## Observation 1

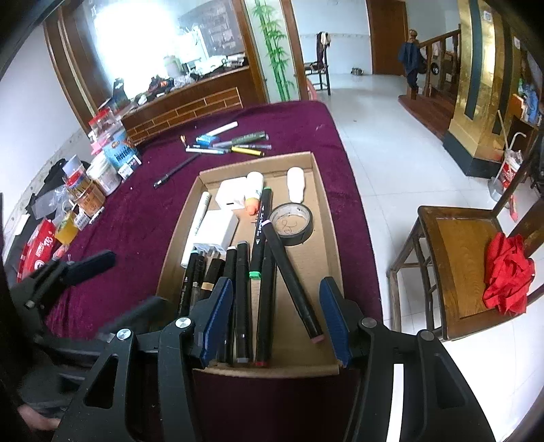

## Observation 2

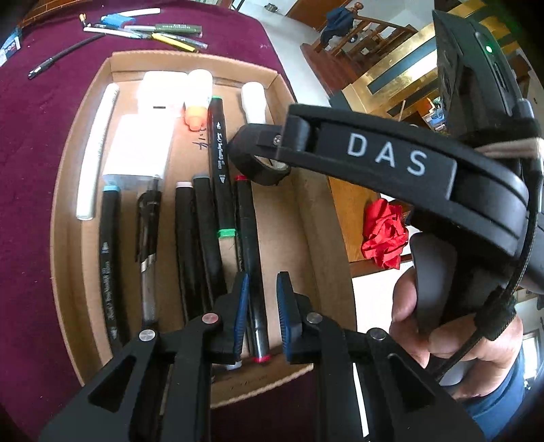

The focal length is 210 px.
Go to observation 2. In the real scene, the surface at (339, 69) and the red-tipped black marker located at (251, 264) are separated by 294 centimeters, point to point.
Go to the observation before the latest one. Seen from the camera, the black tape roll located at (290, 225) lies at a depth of 28 centimeters.
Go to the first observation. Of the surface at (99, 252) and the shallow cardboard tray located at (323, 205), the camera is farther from the shallow cardboard tray located at (323, 205).
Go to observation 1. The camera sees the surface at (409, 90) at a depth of 198 centimeters.
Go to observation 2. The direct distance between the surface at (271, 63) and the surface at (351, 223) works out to 56 centimeters.
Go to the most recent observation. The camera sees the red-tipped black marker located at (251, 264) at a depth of 15 centimeters.
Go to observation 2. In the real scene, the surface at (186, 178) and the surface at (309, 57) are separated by 291 centimeters, point to point.
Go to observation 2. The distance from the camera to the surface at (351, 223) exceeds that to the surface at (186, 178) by 52 centimeters.
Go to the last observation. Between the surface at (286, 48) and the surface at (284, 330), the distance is 299 centimeters.
